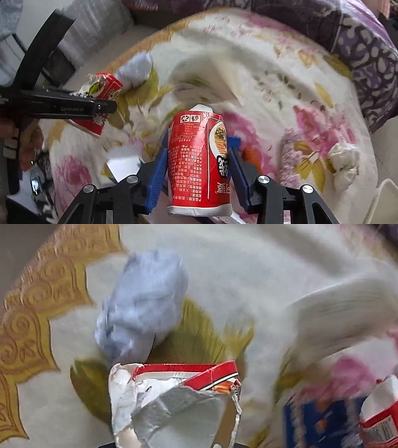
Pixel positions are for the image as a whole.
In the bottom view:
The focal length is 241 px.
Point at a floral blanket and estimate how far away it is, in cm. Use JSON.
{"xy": [257, 246], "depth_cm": 20.7}
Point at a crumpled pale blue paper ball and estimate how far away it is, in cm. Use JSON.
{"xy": [144, 308], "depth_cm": 13.6}
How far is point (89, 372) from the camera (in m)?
0.17
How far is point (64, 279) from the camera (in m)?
0.19
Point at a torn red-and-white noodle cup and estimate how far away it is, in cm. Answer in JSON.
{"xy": [175, 421], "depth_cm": 7.4}
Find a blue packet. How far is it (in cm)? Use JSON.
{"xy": [319, 437], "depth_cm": 15.5}
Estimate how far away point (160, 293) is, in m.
0.14
